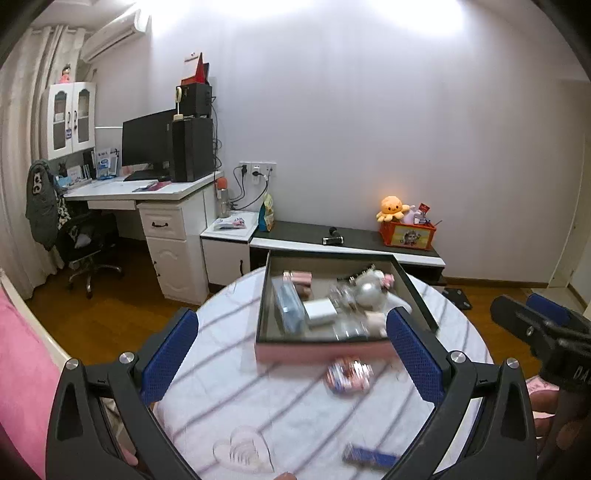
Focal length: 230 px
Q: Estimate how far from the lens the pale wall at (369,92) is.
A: Around 3.6 ft.
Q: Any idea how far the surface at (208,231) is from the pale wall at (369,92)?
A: Around 4.2 ft.
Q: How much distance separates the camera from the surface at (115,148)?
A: Around 4.7 ft.
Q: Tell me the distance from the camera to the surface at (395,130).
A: Around 3.9 ft.
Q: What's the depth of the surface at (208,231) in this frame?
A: Around 4.2 ft.
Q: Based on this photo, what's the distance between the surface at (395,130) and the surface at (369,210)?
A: Around 1.8 ft.
